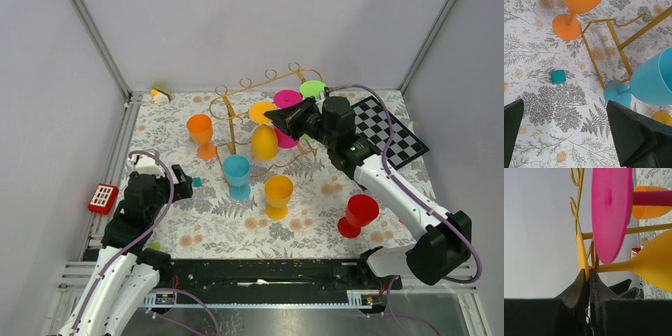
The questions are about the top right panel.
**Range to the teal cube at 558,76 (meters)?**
0.306 meters.

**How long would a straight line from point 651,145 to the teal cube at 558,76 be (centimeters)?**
Just about 25.0 centimeters.

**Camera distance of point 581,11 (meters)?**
The camera is 0.283 meters from point 581,11.

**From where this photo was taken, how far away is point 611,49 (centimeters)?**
Close to 40.6 centimeters.

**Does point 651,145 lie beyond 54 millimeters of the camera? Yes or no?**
yes

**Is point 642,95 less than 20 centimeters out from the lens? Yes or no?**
no

